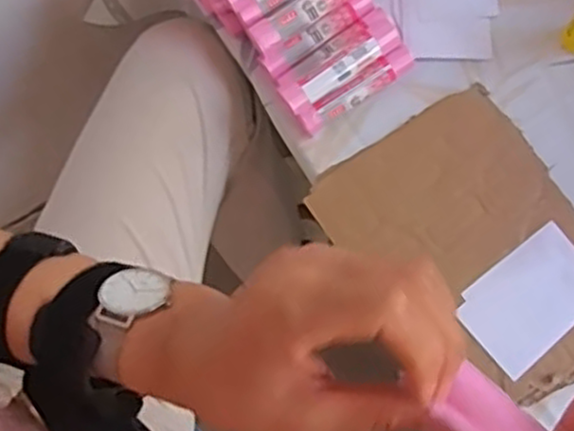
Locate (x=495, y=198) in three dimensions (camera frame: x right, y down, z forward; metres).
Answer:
(0.192, -0.015, 0.634)

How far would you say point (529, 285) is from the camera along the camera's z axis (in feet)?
2.01

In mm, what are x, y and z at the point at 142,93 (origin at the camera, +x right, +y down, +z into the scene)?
(-126, -110, 673)

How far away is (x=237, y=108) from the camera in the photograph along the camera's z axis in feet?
2.33

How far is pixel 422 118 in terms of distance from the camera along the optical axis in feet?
2.16

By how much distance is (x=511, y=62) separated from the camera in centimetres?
66.3

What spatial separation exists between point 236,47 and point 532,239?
328 mm

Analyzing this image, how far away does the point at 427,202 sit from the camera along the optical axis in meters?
0.64

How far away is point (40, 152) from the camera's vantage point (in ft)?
3.13

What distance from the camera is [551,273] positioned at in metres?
0.62

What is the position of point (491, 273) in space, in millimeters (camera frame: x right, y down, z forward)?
(184, 52, 620)

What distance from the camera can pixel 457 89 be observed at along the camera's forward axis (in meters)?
0.66

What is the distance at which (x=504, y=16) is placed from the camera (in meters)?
0.67
